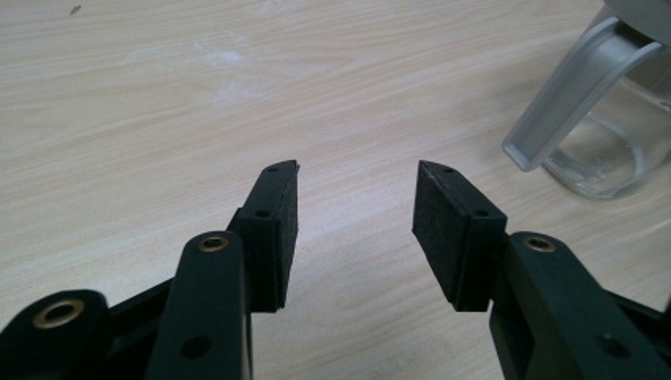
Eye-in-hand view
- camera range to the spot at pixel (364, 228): 178 mm.
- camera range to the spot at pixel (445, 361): 142 mm.
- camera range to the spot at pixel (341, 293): 157 mm.
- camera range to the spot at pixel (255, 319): 148 mm.
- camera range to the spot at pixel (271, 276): 82 mm.
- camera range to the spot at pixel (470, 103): 243 mm.
